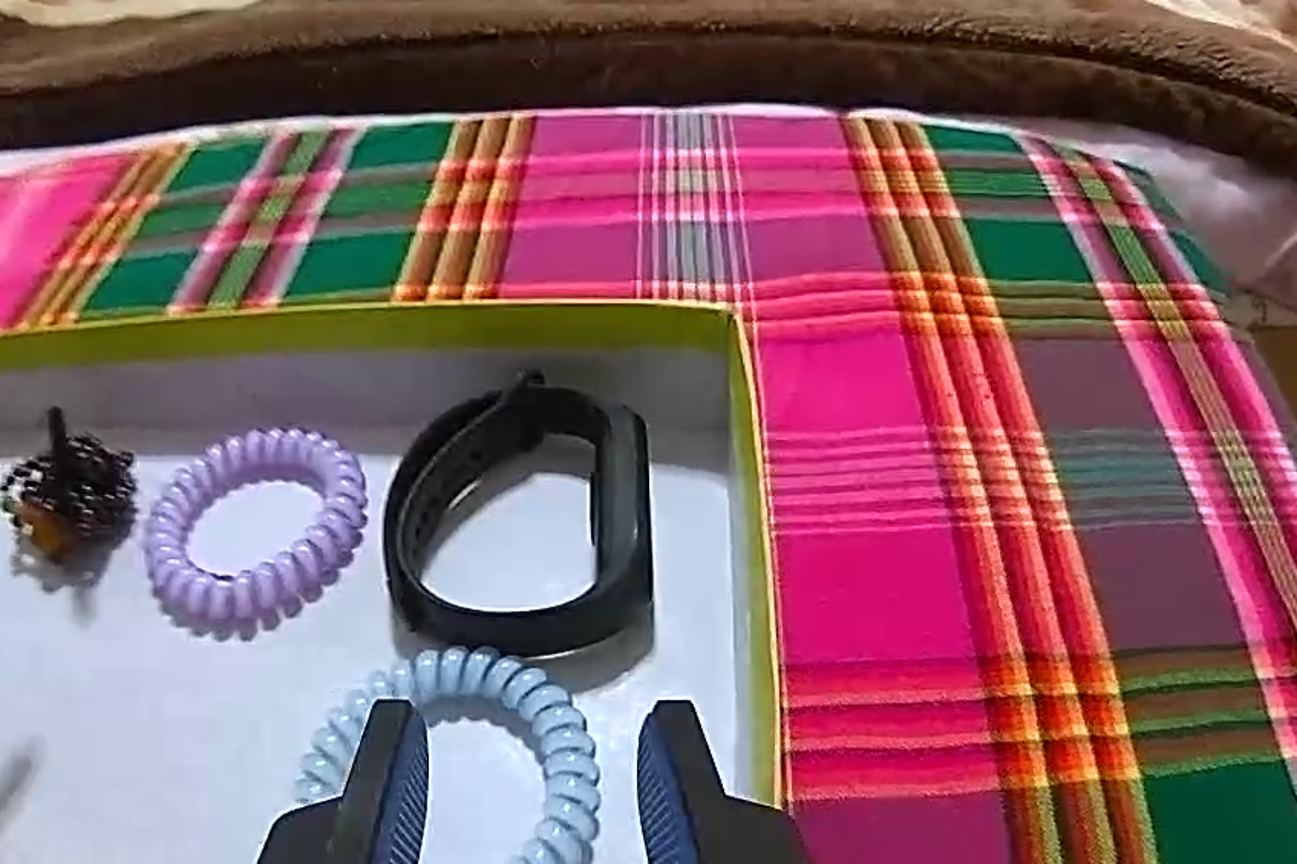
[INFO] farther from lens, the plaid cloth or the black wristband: The black wristband
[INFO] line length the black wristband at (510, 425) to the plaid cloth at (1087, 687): 0.134 metres
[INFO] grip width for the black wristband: 0.053 metres
